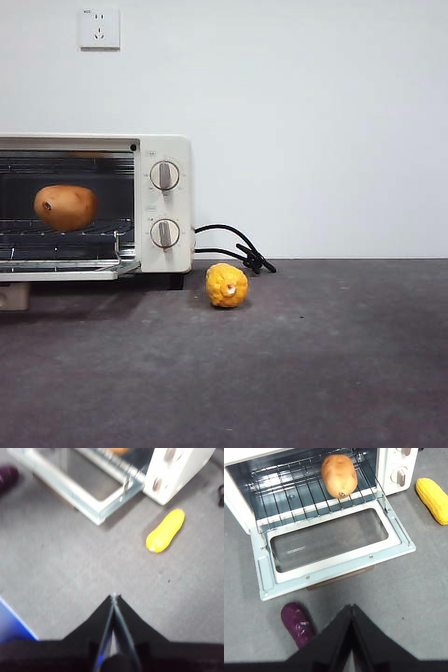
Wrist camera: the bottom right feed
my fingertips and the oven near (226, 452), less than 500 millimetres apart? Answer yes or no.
Yes
